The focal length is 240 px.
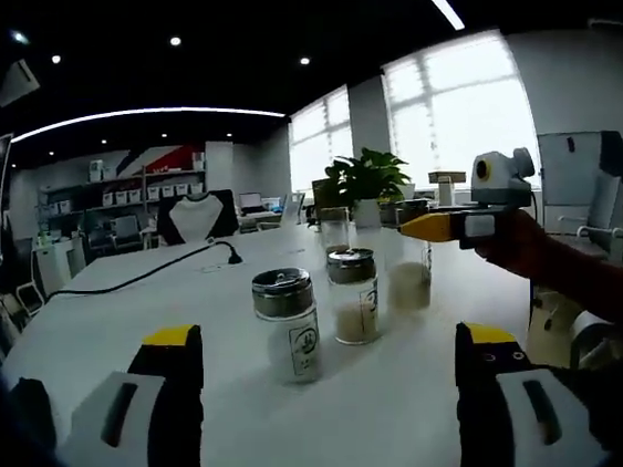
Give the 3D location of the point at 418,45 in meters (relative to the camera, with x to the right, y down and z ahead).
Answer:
(1.222, -2.230, 1.867)

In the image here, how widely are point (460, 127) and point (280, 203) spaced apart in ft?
8.985

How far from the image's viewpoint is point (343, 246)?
0.441 m

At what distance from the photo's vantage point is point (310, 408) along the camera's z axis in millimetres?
130

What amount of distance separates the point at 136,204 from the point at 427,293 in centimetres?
510.4

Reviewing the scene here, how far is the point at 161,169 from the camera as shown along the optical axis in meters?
4.142

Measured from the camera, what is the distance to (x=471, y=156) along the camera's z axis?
181.8 cm

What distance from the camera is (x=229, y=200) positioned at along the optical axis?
1210mm

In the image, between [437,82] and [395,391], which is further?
[437,82]

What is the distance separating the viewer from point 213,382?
6.16 inches

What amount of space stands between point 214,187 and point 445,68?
4.728 meters

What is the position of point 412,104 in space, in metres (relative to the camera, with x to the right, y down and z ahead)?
(1.154, -1.511, 2.236)

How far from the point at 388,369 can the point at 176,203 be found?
4.266 ft

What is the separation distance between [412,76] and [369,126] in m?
0.899

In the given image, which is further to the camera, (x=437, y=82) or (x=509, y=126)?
(x=437, y=82)

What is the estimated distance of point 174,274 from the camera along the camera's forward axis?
0.489 metres

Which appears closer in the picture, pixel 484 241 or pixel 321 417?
pixel 321 417

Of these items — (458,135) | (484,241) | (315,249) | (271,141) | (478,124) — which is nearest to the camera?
(484,241)

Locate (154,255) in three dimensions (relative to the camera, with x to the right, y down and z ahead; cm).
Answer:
(-62.3, 8.9, 76.6)

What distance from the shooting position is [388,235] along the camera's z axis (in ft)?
0.739

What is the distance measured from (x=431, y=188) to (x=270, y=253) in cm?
214.4

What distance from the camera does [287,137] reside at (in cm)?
429.9

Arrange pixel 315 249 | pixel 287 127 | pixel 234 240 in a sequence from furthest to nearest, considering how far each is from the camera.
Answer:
pixel 287 127
pixel 234 240
pixel 315 249
